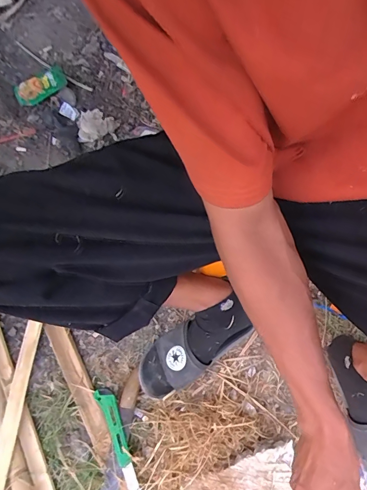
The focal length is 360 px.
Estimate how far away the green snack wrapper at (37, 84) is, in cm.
81.5
